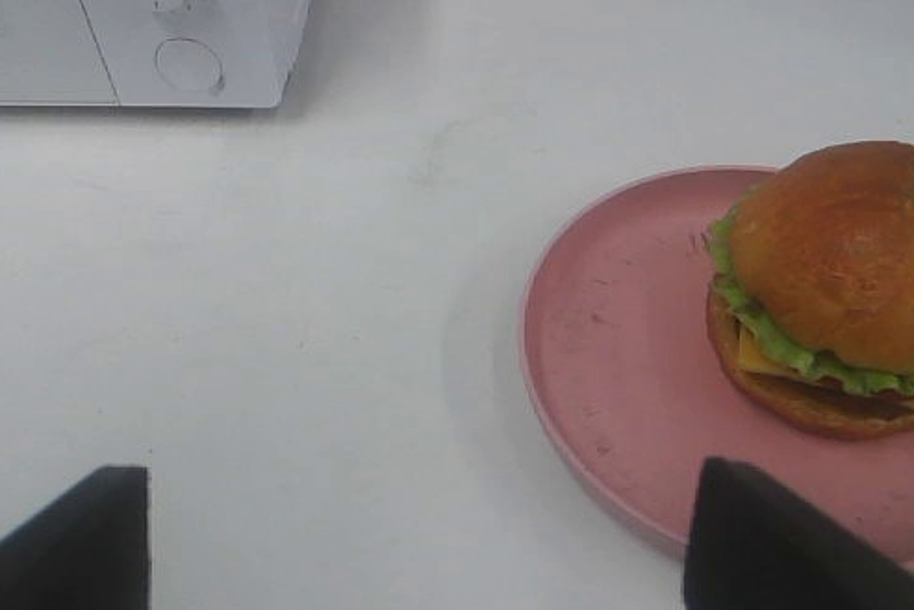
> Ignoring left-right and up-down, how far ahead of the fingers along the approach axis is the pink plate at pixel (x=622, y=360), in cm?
Approximately 27.6 cm.
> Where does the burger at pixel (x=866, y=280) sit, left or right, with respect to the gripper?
right
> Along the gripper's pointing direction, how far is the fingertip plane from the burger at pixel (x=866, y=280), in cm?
Something like 20.1 cm.
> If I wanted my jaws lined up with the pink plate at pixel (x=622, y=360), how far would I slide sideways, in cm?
9.8 cm right, roughly.
